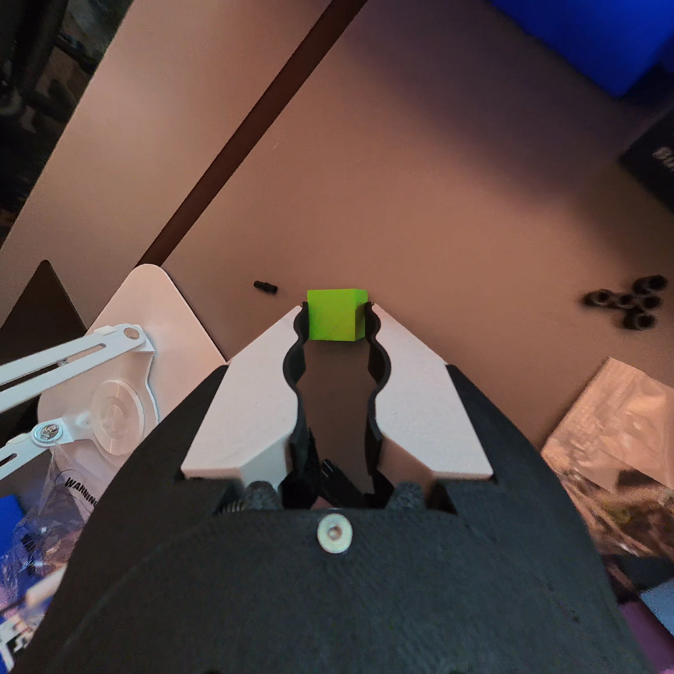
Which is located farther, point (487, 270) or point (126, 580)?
point (487, 270)

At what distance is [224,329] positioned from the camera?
20.6cm

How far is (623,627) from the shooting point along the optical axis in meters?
0.042

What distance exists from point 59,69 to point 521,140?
7.292 feet

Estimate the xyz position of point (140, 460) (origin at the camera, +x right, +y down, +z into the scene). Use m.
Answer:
(-0.045, 0.028, 0.065)

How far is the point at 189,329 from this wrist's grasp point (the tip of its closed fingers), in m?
0.127

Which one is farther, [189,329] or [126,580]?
[189,329]

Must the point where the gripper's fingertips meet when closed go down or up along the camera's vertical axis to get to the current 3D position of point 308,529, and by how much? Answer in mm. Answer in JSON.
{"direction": "down", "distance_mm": 49}

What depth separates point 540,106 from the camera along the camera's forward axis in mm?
136

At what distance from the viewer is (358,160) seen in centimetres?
16.8

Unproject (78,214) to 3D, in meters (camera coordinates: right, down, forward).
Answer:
(-0.237, -0.112, 0.259)

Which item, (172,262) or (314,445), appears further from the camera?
(172,262)

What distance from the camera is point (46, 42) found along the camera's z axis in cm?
75.2

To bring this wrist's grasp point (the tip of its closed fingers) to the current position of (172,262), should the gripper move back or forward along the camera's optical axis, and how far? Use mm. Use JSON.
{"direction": "forward", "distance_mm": 70}

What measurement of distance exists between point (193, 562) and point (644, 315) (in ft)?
0.582

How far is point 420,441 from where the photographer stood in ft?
0.227

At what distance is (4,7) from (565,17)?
4.007 feet

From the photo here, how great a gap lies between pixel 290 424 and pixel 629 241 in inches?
6.54

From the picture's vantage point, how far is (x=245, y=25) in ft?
0.625

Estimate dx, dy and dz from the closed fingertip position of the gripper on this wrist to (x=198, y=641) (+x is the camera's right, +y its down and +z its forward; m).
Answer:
(-0.019, 0.057, -0.113)

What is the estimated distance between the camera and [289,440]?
7.0 cm

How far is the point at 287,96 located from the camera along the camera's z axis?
7.17 inches

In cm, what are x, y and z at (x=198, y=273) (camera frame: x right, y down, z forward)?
(-10.4, -4.7, 21.3)

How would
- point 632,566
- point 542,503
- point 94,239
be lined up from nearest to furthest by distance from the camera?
point 542,503 < point 632,566 < point 94,239

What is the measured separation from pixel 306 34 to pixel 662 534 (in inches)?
12.61

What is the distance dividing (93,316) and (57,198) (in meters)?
0.122

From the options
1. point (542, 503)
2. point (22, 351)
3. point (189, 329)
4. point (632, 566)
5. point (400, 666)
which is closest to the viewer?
point (400, 666)
